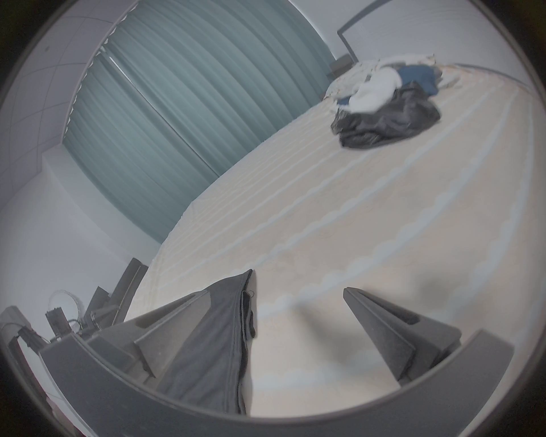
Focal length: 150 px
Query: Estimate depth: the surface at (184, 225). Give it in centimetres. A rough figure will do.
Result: 79 centimetres.
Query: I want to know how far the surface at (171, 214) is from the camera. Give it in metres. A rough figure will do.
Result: 1.76 metres.
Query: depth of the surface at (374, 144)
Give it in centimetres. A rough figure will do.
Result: 21 centimetres.
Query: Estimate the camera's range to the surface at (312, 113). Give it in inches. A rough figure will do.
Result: 29 inches.
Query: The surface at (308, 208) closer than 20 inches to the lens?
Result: Yes.
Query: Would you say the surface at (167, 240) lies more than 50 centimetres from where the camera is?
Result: Yes.
